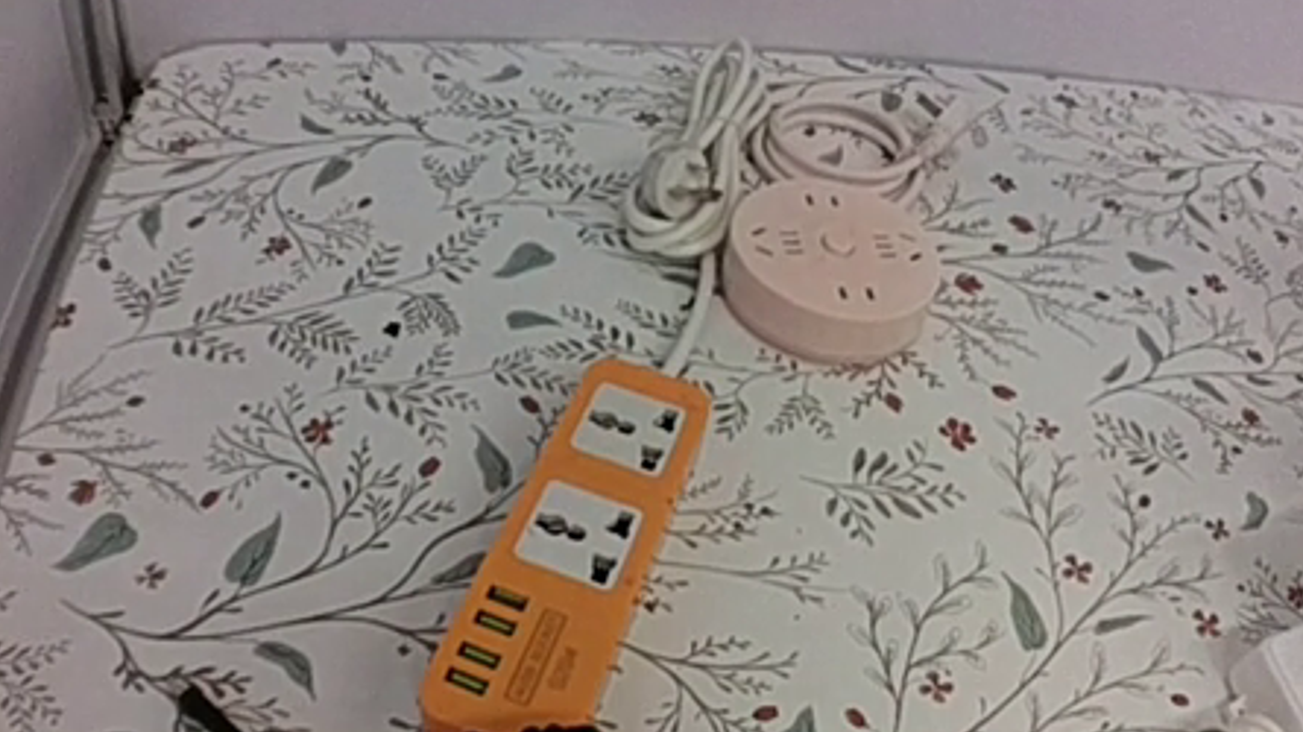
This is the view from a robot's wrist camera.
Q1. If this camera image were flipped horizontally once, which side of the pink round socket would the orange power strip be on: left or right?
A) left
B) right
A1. B) right

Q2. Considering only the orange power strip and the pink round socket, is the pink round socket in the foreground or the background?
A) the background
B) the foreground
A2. A) the background

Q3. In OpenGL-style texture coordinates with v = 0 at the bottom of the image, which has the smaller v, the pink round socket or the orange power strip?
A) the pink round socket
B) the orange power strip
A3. B) the orange power strip

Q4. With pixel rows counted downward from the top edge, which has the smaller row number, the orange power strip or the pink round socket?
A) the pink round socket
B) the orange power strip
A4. A) the pink round socket

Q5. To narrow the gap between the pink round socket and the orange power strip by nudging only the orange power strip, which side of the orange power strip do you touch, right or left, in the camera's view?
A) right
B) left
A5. B) left

